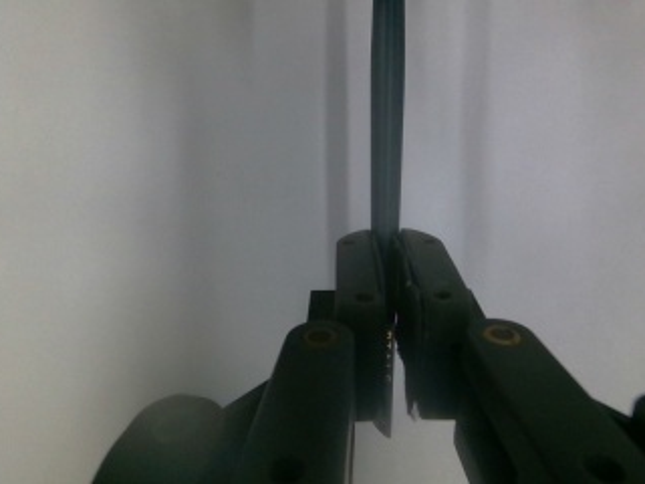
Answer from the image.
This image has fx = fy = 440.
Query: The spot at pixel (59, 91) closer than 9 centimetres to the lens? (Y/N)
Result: N
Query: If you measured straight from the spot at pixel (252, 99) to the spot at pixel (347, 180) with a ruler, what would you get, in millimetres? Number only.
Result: 46
